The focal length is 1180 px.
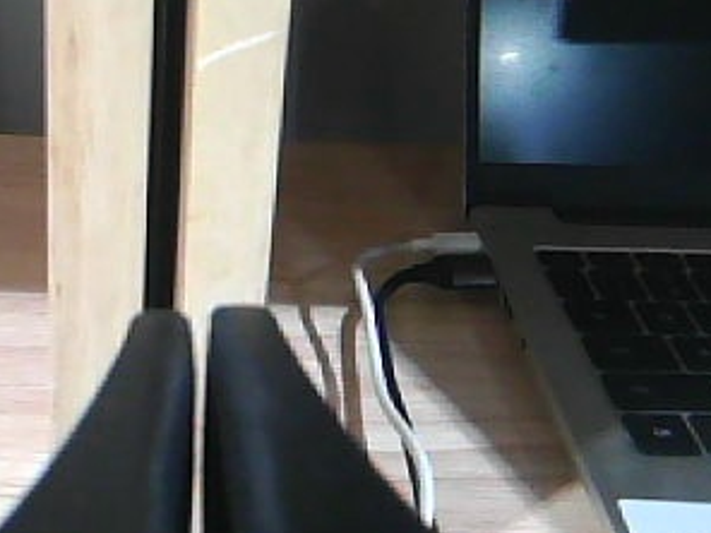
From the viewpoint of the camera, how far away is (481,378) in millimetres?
385

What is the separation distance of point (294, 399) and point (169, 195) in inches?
4.93

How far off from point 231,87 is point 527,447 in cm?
18.9

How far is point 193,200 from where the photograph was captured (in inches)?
8.32

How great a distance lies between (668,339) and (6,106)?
1.055 feet

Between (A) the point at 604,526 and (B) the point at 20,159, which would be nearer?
(A) the point at 604,526

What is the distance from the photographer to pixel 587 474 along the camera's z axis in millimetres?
342

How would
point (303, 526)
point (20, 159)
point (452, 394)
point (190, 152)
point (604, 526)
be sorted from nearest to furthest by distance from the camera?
1. point (303, 526)
2. point (190, 152)
3. point (604, 526)
4. point (452, 394)
5. point (20, 159)

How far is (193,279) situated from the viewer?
219mm

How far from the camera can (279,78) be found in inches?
8.01

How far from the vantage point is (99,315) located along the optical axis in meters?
0.227

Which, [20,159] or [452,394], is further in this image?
[20,159]

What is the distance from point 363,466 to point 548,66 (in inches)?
15.51

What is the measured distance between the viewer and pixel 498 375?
0.387 m

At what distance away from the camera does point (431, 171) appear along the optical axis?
0.504 metres

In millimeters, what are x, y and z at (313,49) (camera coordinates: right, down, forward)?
(-20, -107, 587)

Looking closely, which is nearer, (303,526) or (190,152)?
(303,526)

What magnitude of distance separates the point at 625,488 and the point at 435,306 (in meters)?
0.100

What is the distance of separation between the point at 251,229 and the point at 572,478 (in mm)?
167

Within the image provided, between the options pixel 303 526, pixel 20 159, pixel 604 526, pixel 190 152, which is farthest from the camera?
pixel 20 159

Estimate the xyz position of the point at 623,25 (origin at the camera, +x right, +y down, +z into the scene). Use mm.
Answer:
(101, -92, 461)

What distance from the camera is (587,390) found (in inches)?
14.63

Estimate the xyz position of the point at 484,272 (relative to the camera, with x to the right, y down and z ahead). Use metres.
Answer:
(0.044, 0.001, 0.426)
